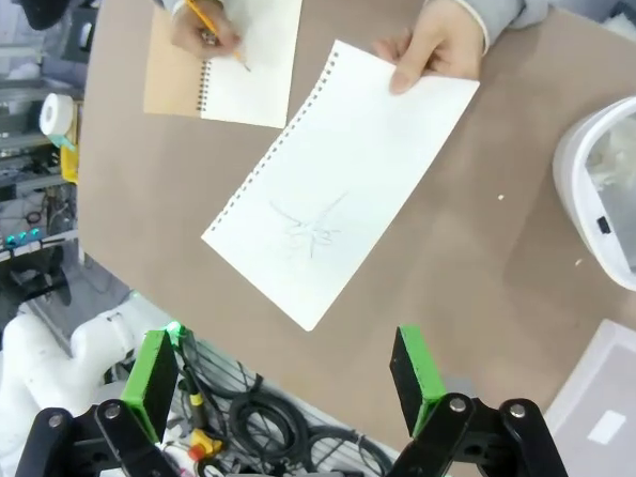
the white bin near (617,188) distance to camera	29.5 cm.
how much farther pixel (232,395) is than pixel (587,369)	54.1 cm.
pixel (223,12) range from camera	42.9 cm.
